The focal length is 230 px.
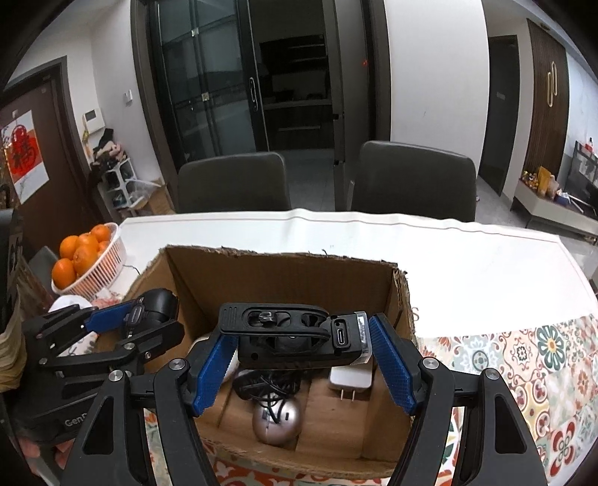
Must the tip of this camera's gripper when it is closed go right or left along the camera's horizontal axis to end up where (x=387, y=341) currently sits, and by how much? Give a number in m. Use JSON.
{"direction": "right", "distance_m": 0.036}

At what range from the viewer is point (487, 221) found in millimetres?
1614

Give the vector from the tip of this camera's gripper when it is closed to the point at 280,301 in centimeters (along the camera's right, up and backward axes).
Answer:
(-2.3, -0.7, -9.6)

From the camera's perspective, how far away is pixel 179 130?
1.290 meters

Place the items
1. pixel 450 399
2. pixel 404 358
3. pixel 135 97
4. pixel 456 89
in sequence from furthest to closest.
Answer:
pixel 135 97 → pixel 456 89 → pixel 404 358 → pixel 450 399

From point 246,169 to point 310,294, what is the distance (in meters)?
0.470

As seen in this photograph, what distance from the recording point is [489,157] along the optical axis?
6.875 ft

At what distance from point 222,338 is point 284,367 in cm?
4.1

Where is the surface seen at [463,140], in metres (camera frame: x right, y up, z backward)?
(0.910, 0.662, -0.940)

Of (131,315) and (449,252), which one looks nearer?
(131,315)

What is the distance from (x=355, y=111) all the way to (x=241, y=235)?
1.194m

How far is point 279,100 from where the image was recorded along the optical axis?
2.624 metres

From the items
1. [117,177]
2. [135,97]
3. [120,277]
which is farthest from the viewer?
[117,177]

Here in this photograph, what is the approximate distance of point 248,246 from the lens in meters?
0.443

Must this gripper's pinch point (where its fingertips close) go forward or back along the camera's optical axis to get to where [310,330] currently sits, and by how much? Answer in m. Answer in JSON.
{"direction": "back", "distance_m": 0.031}

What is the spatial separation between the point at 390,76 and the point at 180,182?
1.072m

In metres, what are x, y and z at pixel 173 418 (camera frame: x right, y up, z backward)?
(-0.039, -0.048, -0.048)

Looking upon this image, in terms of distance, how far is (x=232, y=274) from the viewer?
212 mm

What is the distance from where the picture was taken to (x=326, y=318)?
0.360 feet

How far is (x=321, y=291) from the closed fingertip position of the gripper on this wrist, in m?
0.074

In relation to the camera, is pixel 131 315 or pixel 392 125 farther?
pixel 392 125

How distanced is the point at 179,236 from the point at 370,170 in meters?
0.543

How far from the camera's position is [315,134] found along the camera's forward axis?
2801mm

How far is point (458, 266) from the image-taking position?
34.9cm

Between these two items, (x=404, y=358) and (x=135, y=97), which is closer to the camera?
(x=404, y=358)

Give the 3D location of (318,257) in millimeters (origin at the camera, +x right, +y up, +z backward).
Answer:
(12, 0, -177)

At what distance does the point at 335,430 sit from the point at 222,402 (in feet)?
0.423
